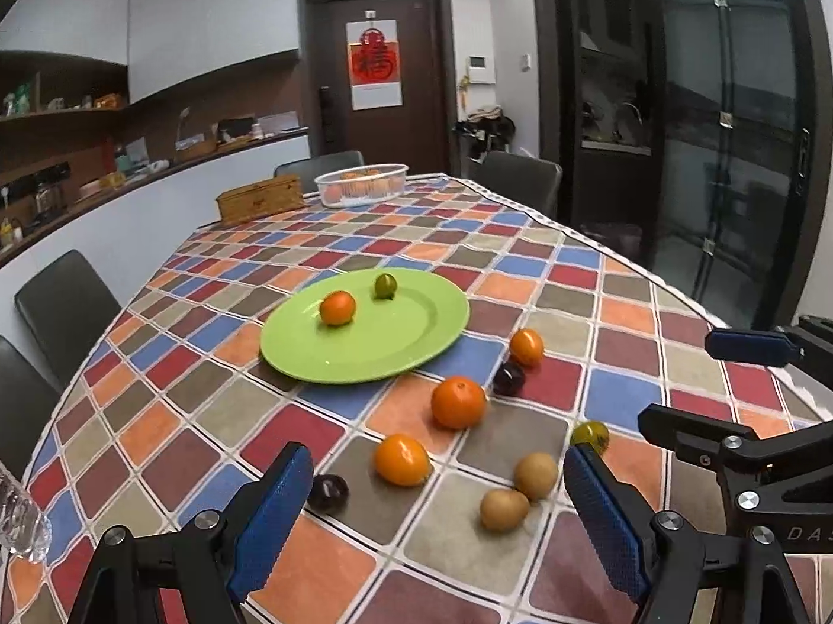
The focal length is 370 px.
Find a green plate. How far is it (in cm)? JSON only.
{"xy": [418, 335], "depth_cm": 36.2}
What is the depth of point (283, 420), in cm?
28.1
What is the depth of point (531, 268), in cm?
49.5
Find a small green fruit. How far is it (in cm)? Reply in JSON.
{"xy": [385, 285], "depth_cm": 41.9}
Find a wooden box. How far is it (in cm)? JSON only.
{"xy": [259, 199], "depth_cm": 88.6}
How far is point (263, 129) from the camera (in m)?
1.71
